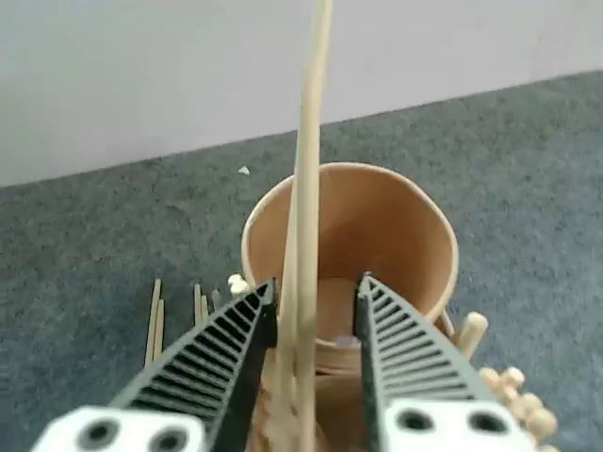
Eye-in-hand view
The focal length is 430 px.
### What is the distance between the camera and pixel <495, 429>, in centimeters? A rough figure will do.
7 cm

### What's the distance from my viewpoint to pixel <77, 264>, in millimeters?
377 mm

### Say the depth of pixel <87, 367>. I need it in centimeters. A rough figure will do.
32 cm

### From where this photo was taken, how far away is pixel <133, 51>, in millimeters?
404 mm

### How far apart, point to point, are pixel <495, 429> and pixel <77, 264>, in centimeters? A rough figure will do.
38 cm

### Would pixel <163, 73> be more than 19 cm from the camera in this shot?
Yes

